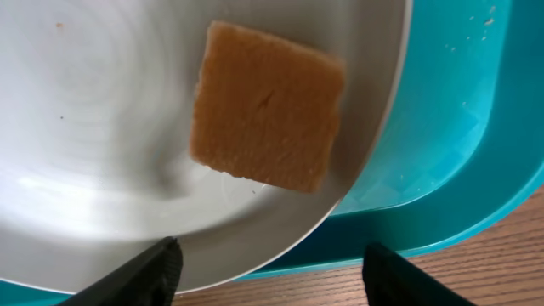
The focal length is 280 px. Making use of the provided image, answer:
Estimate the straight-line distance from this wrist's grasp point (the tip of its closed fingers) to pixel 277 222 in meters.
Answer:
0.01

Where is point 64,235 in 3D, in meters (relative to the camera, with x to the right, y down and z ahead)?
(-0.090, 0.035, 0.118)

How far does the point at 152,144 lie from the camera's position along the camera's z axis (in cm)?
10.1

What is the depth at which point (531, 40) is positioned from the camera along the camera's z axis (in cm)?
7.9

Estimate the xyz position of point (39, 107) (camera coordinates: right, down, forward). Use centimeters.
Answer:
(-8.0, -1.6, 9.4)

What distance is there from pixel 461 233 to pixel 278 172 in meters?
0.08

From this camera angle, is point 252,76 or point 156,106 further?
point 156,106

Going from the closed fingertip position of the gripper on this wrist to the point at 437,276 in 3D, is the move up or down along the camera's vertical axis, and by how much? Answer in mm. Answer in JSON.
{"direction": "down", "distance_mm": 32}

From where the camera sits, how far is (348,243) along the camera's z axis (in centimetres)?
11.5

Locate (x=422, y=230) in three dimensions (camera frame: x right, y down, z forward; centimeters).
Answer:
(6.1, 3.1, 11.1)

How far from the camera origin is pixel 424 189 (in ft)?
0.37

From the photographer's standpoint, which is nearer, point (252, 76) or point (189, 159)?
point (252, 76)

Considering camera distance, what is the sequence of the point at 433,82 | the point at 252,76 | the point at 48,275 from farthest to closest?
1. the point at 48,275
2. the point at 433,82
3. the point at 252,76

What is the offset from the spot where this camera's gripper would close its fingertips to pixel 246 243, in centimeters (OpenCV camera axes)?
(-0.9, 0.3, 1.7)

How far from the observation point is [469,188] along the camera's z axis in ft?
0.34

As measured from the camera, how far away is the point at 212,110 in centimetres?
7.1

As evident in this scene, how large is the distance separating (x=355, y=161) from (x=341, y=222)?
0.05 metres

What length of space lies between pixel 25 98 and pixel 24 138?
0.054ft

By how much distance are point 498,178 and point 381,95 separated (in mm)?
60

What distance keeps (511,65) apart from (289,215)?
0.284ft

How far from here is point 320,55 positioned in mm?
68

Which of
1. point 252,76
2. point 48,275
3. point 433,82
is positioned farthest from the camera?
point 48,275

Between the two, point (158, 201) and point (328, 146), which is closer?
point (328, 146)

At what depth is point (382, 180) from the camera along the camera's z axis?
11.1cm

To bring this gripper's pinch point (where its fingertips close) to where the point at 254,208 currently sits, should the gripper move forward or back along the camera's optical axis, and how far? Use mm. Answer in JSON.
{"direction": "forward", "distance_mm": 18}

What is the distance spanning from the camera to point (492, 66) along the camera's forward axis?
3.45 inches

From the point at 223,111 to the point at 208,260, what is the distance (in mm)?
71
